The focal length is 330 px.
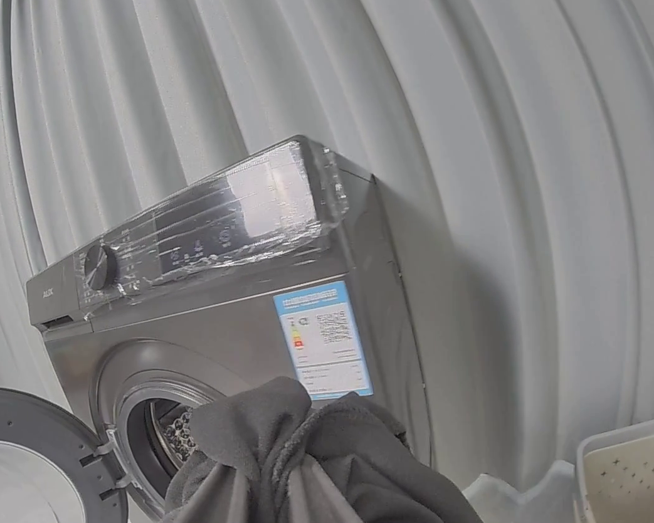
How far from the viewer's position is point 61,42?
799 mm

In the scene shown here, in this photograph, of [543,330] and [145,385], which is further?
[543,330]

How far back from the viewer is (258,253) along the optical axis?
0.918 feet

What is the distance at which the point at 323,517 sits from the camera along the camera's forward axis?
0.060m

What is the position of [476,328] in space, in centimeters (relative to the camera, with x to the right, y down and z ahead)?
(32.1, 13.7, 67.6)

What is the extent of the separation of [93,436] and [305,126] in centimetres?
77.3

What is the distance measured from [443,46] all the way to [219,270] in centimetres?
61.4

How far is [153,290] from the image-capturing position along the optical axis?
328 mm

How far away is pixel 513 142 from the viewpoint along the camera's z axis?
57.5 centimetres

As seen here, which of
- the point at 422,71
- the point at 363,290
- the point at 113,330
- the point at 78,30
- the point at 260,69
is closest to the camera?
the point at 363,290

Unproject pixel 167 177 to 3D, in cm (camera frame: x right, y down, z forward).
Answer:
(-44.9, -25.1, 85.2)

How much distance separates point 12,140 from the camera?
3.136 feet

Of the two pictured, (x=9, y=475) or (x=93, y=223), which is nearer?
(x=9, y=475)

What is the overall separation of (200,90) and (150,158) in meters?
0.242

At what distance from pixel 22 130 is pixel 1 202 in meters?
0.432

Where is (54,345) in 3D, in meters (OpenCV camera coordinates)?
(-0.478, 0.149, 0.438)

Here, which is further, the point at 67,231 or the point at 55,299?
the point at 67,231

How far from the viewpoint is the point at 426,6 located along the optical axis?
56.5 centimetres

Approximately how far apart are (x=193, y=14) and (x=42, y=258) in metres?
1.099

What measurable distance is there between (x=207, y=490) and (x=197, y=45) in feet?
3.405

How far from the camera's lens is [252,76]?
70.0cm

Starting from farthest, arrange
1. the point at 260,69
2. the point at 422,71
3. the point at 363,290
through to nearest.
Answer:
the point at 260,69
the point at 422,71
the point at 363,290

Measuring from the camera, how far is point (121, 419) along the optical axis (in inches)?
16.36
